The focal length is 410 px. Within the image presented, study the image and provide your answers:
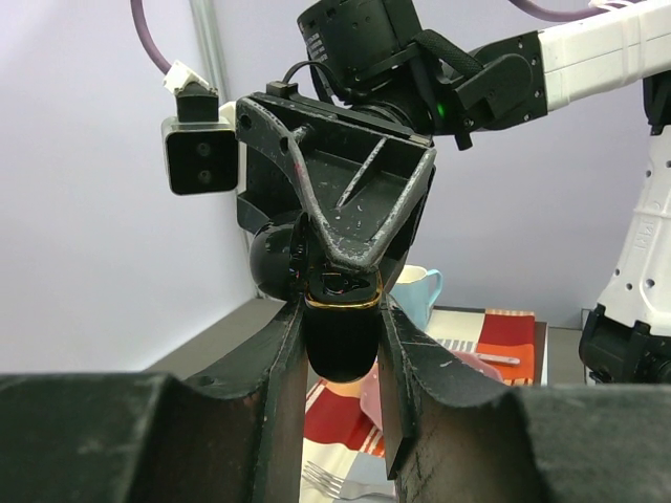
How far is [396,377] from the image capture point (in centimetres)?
8.2

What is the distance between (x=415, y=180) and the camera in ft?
0.564

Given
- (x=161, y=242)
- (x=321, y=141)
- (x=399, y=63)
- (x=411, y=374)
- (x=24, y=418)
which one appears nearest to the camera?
(x=24, y=418)

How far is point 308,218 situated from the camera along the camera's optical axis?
153 millimetres

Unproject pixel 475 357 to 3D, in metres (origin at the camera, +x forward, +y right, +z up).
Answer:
(0.604, 0.199, -0.157)

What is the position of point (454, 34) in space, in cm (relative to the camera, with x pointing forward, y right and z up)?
(69.2, 19.4, 37.2)

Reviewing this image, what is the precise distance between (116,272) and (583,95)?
0.745 meters

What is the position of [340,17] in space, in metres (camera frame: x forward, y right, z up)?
(0.241, 0.000, 0.139)

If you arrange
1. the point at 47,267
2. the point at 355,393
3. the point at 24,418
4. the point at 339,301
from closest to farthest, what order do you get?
the point at 24,418
the point at 339,301
the point at 355,393
the point at 47,267

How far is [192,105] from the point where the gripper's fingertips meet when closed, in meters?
0.158

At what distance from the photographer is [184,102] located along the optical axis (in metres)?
0.231

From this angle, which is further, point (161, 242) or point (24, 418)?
point (161, 242)

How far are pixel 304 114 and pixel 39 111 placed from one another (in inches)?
24.99

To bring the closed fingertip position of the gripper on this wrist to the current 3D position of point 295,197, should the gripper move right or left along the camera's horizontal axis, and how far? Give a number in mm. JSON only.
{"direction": "left", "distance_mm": 24}

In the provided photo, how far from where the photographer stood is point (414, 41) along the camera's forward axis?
259 mm

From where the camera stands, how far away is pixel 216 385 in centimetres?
7.1

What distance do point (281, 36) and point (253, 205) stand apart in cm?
73.6

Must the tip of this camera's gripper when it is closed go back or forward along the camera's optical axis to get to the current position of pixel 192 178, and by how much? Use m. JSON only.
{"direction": "forward", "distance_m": 0.099}

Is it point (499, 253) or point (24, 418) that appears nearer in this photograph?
point (24, 418)

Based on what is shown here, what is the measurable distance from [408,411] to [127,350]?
2.670ft

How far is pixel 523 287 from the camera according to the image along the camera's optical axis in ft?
2.515

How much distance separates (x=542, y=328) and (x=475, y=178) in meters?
0.287

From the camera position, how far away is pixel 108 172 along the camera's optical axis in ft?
2.360

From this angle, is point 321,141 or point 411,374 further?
point 321,141

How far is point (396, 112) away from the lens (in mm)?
254

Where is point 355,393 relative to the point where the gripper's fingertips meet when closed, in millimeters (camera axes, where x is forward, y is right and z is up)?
(445, 21, -186)

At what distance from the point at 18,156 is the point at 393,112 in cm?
61.9
